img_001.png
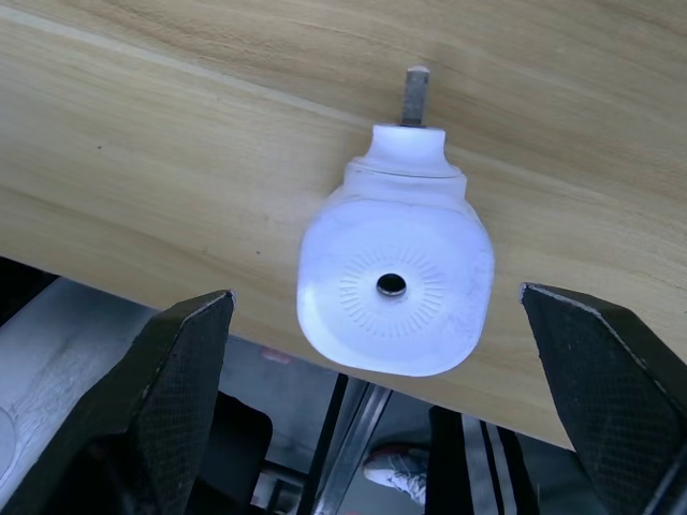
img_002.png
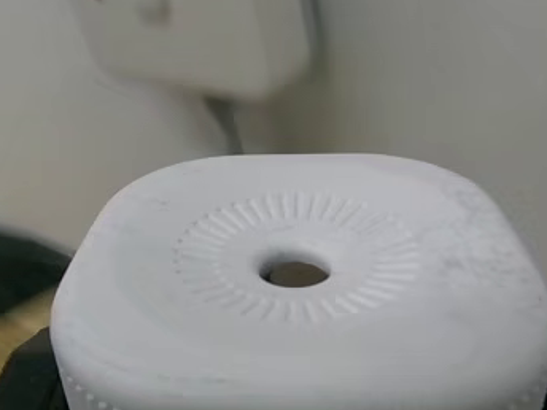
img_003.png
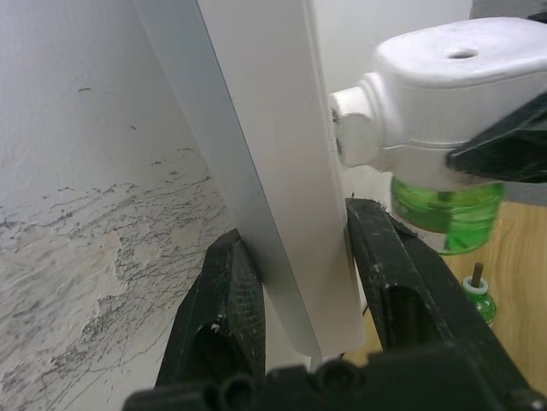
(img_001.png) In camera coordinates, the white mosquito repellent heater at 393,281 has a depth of 11.6 centimeters.
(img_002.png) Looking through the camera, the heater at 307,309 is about 6.7 centimeters away.
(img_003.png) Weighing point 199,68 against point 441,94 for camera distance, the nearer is point 199,68.
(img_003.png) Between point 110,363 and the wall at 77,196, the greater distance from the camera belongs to point 110,363.
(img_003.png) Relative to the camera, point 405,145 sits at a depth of 10.8 centimeters.
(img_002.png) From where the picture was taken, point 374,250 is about 7.7 centimeters away.
